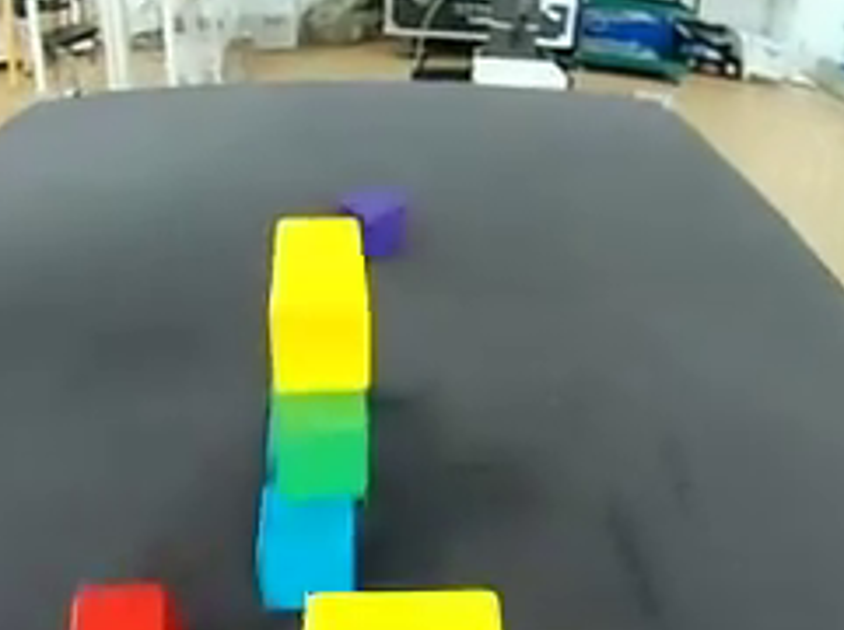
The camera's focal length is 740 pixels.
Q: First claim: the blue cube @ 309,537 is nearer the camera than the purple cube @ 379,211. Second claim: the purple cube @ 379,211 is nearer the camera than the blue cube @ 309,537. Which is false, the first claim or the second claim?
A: the second claim
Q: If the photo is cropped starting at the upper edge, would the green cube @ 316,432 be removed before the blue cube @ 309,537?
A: yes
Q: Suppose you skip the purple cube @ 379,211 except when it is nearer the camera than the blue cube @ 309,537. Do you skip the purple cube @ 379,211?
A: yes
